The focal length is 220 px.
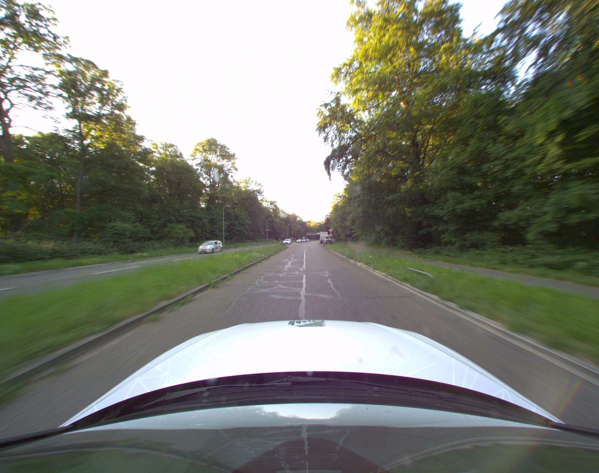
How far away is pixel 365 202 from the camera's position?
18377 millimetres

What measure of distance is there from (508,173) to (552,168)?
1.56 metres

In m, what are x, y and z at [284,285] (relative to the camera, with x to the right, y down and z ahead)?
(-0.65, 1.64, 7.38)

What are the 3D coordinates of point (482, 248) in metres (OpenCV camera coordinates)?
(9.94, 0.71, 12.43)

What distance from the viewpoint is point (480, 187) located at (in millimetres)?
14184

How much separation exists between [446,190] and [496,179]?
2.32m

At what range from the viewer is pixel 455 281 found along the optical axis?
5751mm

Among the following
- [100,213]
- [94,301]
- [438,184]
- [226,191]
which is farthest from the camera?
[226,191]

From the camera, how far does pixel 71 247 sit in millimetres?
19395

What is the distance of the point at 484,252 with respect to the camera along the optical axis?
11777mm

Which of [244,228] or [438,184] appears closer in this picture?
[438,184]

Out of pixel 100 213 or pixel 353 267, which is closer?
pixel 353 267

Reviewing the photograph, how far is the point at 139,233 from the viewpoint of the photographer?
27586mm

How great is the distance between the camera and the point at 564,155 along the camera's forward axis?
8448 millimetres

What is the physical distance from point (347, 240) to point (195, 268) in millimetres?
50811

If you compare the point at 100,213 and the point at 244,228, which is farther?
the point at 244,228

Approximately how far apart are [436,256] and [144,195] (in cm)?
3396

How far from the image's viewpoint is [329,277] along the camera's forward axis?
897 centimetres

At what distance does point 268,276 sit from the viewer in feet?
31.0

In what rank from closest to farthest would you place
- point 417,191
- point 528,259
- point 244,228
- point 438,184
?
point 528,259 → point 438,184 → point 417,191 → point 244,228

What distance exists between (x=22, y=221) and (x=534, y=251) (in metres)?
40.6

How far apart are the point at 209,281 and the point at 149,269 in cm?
179

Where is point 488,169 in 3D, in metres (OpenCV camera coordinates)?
(8.99, -3.16, 10.87)
